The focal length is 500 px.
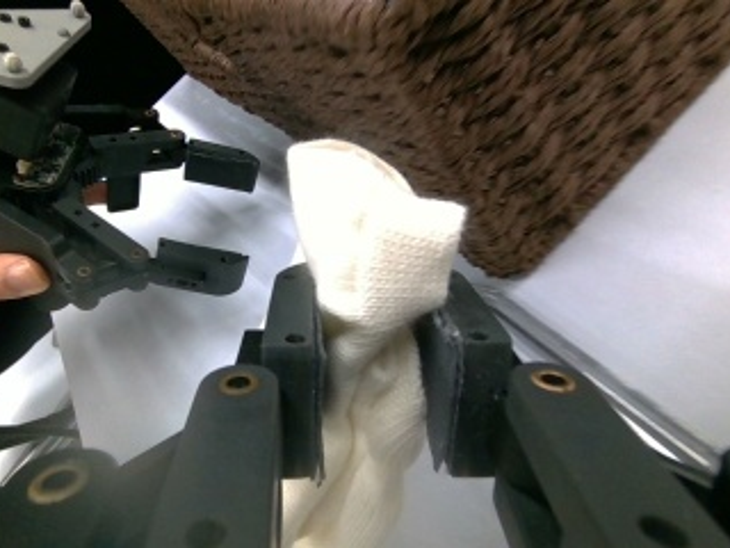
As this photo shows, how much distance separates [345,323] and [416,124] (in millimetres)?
70

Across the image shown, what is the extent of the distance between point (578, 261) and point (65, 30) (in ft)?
0.741

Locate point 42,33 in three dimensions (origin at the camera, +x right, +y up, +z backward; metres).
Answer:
(-0.132, 0.098, -0.190)

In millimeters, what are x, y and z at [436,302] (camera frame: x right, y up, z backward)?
(12, -5, -84)

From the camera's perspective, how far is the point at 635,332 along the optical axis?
0.166 meters

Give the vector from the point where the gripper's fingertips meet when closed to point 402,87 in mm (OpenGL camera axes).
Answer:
(10, 50, -6)

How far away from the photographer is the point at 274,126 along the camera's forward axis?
0.320m

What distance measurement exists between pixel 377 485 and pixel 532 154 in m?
0.114

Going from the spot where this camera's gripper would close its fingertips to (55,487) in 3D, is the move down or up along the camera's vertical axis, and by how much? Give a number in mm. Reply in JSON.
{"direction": "down", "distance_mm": 17}

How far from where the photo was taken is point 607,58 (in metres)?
0.156

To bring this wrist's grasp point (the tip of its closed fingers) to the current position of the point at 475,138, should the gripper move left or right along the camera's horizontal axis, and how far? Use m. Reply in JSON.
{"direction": "right", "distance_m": 0.031}

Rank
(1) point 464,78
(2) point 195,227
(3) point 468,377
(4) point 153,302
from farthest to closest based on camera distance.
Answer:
(2) point 195,227, (4) point 153,302, (1) point 464,78, (3) point 468,377

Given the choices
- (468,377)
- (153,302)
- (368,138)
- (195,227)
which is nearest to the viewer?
(468,377)

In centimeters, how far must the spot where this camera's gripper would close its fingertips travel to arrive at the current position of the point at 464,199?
6.0

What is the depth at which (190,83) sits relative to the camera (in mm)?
426

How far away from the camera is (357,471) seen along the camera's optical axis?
0.088 meters

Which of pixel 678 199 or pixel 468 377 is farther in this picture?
pixel 678 199

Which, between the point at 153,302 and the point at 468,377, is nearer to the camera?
the point at 468,377

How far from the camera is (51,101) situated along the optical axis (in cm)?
19.4

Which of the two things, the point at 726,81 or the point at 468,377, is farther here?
the point at 726,81

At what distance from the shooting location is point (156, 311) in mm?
284

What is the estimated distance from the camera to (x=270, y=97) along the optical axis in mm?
263

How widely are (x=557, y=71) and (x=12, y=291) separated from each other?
21.8cm

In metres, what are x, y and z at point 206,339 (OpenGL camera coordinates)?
(-0.083, -0.034, -0.252)

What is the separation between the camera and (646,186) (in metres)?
0.190

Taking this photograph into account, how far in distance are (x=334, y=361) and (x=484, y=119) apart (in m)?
0.088

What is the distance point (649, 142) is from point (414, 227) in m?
0.158
